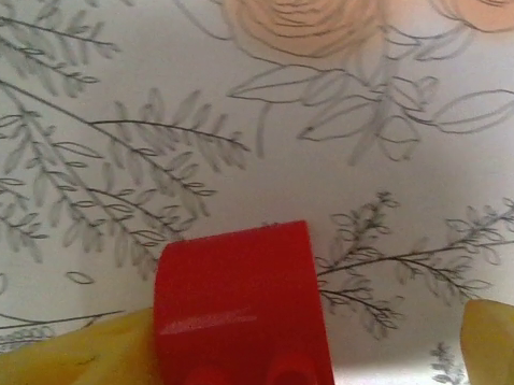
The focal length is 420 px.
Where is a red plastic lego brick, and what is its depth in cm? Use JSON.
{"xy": [242, 351], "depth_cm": 7.6}
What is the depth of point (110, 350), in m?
0.07
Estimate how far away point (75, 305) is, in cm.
9.4
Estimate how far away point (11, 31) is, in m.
0.09
